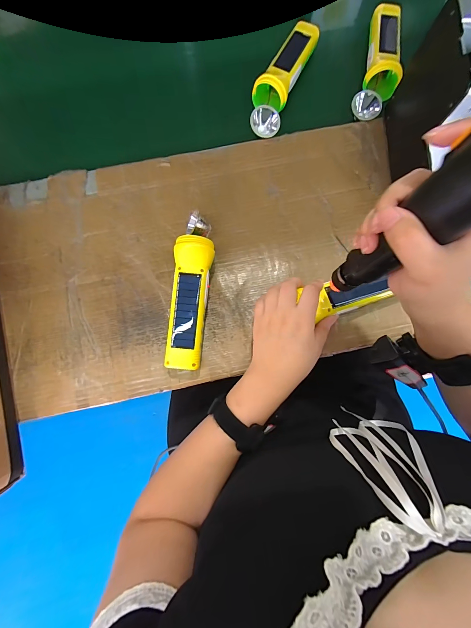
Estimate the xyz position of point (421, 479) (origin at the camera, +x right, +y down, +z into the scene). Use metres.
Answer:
(0.128, 0.114, 0.190)

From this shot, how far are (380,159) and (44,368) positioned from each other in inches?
22.28

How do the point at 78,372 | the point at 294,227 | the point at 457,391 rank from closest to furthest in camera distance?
the point at 457,391, the point at 78,372, the point at 294,227

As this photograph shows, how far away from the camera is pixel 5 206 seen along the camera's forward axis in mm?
404

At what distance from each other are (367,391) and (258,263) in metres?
0.258

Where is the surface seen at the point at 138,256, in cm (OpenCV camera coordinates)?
(-13.6, -8.1, 38.8)

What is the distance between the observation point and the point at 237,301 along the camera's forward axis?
1.241 feet

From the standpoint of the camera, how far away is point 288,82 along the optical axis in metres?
0.415

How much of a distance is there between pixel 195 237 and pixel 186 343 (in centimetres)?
13.2

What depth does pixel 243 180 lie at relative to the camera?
1.350 ft

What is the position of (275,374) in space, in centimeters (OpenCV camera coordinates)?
(4.4, 6.7, 30.5)

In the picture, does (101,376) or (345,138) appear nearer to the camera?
(101,376)

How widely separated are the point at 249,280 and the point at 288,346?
12.1 centimetres

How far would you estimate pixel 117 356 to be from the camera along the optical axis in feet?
1.200

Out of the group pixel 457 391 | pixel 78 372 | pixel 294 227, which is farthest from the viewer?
pixel 294 227

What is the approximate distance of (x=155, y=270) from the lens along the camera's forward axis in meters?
0.387

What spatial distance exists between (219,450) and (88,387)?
189 millimetres

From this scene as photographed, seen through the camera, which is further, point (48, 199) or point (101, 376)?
point (48, 199)

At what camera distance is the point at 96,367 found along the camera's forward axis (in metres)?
0.363

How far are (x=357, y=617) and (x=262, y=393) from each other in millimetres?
180

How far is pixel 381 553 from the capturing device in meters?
0.162

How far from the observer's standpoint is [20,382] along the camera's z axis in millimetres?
360
